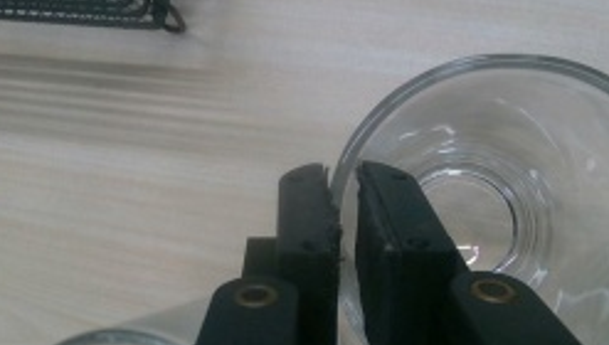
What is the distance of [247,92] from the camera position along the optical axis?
218mm

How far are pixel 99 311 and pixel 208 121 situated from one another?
9.2cm

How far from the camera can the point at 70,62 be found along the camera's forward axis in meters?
0.236

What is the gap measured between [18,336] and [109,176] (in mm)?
82

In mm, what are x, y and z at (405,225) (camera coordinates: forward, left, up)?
(85, -16, -8)

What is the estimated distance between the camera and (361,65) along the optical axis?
210mm

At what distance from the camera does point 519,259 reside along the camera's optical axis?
0.187m

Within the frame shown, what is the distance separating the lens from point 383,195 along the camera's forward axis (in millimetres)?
96

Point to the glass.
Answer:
(526, 208)

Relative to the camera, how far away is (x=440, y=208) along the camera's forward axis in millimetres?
193

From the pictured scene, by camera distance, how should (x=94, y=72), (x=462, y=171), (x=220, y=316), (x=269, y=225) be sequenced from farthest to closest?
(x=94, y=72) > (x=269, y=225) > (x=462, y=171) > (x=220, y=316)

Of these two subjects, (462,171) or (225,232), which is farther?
(225,232)

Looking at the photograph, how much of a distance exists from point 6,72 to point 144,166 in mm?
84

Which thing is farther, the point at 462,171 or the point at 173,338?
the point at 173,338

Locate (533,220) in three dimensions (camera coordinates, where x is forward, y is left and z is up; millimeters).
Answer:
(183, -78, -16)

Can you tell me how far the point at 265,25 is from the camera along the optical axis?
0.219m

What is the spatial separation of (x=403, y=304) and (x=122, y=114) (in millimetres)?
183

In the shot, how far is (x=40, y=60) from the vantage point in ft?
0.784
